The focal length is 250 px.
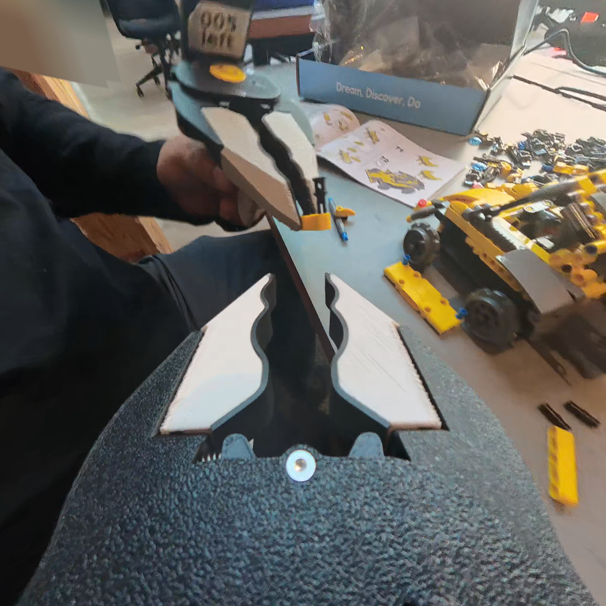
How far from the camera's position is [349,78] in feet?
1.367

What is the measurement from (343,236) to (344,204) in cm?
6.4

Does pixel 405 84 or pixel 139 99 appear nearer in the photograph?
pixel 405 84

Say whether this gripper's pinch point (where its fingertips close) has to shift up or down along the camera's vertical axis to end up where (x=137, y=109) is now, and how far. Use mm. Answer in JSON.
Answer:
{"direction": "up", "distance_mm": 1848}

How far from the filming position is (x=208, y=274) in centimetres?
39.1

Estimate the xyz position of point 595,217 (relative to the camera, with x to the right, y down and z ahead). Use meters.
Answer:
(0.163, -0.048, 0.142)

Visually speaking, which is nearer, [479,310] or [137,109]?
[479,310]

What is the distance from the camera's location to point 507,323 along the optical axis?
0.166 meters

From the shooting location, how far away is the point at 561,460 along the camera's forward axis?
141 mm

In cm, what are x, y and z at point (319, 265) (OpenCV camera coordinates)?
(1.6, -3.6, 24.4)

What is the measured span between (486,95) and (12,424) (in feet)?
1.861

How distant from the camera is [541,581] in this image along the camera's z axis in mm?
39

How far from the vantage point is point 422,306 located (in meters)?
0.203

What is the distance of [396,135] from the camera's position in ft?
1.209

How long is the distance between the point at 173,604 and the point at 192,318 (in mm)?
326

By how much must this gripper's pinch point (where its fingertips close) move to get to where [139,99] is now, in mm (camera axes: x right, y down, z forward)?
(-1654, -2046, 2422)

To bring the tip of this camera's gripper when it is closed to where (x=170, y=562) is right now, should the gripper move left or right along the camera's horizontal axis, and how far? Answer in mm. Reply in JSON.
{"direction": "left", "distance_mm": 20}

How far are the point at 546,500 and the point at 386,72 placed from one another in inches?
21.08

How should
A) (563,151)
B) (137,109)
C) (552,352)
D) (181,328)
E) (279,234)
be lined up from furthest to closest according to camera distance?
(137,109)
(563,151)
(181,328)
(279,234)
(552,352)

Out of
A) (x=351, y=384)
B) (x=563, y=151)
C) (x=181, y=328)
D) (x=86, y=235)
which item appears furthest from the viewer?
(x=86, y=235)

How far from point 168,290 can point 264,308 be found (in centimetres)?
30.5

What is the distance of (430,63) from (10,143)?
0.542 m

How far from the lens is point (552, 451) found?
0.485 feet

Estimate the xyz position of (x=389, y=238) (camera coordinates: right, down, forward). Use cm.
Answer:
(8.9, -6.6, 26.2)

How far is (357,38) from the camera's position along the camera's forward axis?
42.6cm

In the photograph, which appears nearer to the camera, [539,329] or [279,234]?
[539,329]

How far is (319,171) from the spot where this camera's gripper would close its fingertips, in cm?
25.1
